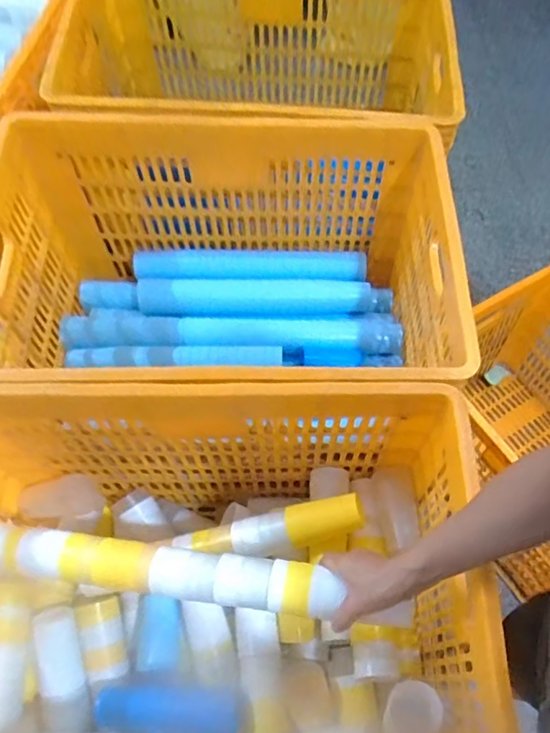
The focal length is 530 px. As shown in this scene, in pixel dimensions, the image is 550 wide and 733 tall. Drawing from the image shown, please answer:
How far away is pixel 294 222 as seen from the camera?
102.9cm

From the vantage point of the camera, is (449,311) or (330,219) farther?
(330,219)

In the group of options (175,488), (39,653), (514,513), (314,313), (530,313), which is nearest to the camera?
(514,513)

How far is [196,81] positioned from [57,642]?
1.182 meters

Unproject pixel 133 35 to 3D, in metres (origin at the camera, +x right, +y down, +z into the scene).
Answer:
(-0.279, -0.657, 1.267)

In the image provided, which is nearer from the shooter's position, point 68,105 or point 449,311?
point 449,311

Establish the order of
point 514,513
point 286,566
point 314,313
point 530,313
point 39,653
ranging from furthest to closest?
point 530,313 → point 314,313 → point 39,653 → point 286,566 → point 514,513

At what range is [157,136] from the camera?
914mm

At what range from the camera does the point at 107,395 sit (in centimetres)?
63.7

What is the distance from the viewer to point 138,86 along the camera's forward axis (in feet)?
4.387

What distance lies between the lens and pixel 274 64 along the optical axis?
1.283 m

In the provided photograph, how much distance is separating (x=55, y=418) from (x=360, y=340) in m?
0.529

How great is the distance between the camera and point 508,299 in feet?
3.992

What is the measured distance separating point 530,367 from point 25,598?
4.389 feet

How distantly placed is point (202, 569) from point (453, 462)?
0.337 m

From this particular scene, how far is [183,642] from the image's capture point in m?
0.702

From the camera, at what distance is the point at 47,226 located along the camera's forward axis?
0.983m

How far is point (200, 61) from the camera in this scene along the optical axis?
1.287 meters

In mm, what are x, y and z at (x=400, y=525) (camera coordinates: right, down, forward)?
(182, 230, 719)

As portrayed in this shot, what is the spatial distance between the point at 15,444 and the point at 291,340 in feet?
1.516

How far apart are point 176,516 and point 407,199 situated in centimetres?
67.5

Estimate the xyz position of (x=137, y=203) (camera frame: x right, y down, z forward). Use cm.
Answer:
(-23.4, -27.2, 102.3)

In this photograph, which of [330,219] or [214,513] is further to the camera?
[330,219]
